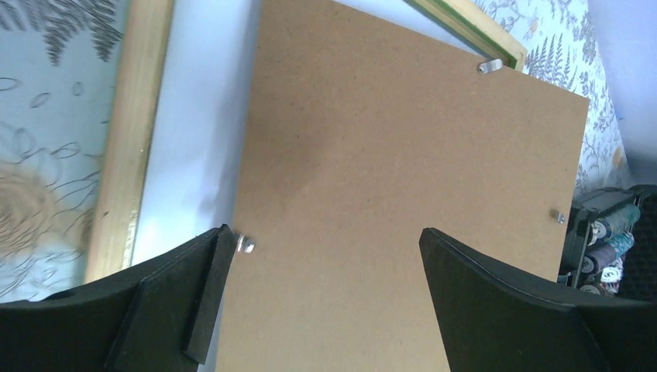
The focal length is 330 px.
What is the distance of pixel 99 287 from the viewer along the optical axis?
0.259 ft

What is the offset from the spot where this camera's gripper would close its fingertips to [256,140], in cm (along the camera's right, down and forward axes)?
(-3.8, -4.6, 3.5)

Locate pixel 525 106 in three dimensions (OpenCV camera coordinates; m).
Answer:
(0.152, -0.065, 0.257)

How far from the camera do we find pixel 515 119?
0.26 metres

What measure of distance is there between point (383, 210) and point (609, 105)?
22.24 inches

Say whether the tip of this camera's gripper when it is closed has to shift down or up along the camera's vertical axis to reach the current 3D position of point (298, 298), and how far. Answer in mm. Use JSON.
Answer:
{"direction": "down", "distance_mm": 48}

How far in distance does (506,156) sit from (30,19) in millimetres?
292

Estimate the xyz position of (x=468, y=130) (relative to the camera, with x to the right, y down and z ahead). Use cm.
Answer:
(10.0, -4.3, 24.1)

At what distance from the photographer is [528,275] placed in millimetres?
88

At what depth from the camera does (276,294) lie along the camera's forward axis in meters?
0.20

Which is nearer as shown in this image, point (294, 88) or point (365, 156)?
point (294, 88)

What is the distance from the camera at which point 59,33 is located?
14.7 cm

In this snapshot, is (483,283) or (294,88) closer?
(483,283)

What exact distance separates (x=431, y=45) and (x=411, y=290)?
0.17 meters

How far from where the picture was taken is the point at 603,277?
56.8cm

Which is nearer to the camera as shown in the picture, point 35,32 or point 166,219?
point 35,32

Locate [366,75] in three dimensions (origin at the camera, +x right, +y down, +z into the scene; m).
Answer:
(0.023, -0.071, 0.207)

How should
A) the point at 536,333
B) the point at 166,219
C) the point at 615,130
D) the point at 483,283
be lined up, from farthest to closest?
the point at 615,130, the point at 166,219, the point at 483,283, the point at 536,333

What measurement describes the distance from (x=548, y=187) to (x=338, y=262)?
19.7 centimetres

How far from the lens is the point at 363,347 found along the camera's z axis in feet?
0.74

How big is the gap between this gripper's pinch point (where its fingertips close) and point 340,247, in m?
0.07

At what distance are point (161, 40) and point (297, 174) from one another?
9.9 cm

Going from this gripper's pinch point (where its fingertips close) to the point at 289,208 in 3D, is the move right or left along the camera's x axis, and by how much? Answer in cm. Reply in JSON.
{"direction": "left", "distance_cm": 2.2}

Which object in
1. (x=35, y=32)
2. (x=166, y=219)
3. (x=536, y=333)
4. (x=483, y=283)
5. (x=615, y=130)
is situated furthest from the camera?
(x=615, y=130)

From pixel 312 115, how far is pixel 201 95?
6.3 cm

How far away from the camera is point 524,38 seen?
0.36 meters

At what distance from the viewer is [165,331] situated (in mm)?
90
